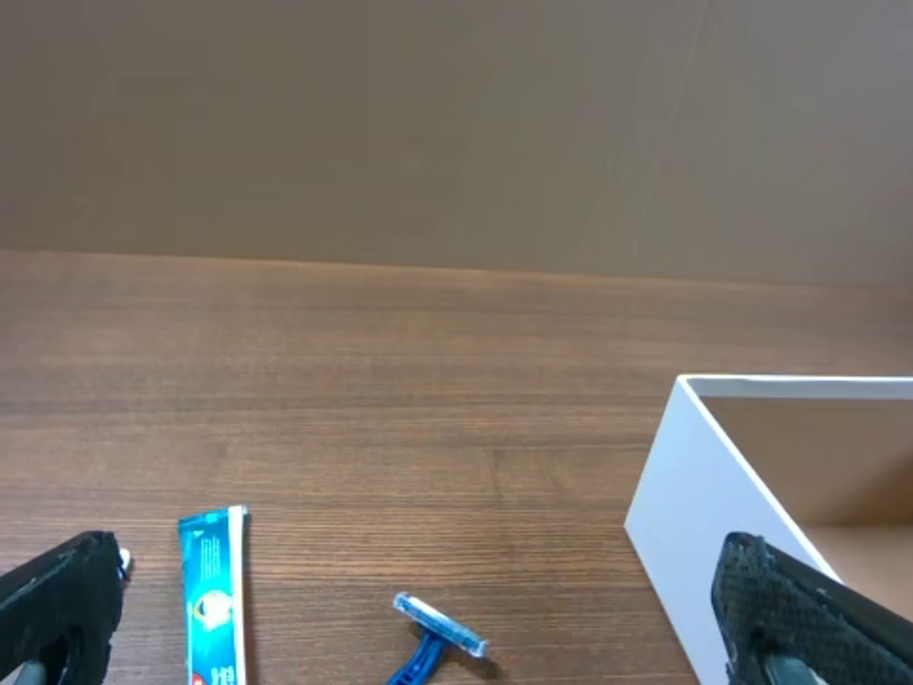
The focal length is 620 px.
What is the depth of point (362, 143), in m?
0.555
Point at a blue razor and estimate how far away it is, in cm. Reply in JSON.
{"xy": [447, 630], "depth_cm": 25.9}
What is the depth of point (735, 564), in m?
0.089
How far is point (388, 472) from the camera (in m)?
0.363
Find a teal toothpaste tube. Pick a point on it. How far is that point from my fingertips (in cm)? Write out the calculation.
Where the fingertips would meet: at (415, 562), depth: about 9.5 cm
Teal toothpaste tube: at (212, 531), depth: about 30.3 cm
Forward = object depth - fingertip depth = 30.3 - 9.5 = 20.8 cm
Right of the fingertips: about -10.2 cm
Down from the fingertips: about 5.9 cm
Distance = sqrt(forward^2 + right^2 + down^2) = sqrt(20.8^2 + (-10.2)^2 + 5.9^2) = 23.9 cm
